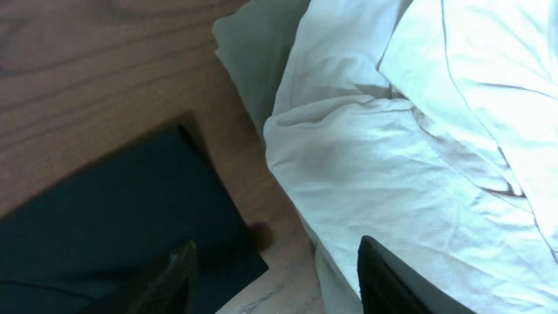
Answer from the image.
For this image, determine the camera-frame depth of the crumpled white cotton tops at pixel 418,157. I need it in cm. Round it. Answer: It's 16 centimeters away.
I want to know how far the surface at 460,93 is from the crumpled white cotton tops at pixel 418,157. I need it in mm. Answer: I get 45 millimeters.
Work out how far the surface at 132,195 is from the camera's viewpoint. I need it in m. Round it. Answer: Estimated at 0.20 meters.
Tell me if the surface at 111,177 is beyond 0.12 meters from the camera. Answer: Yes.
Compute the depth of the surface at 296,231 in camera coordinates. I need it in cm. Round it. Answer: It's roughly 19 centimeters from the lens.
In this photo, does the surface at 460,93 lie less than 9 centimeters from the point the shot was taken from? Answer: No.
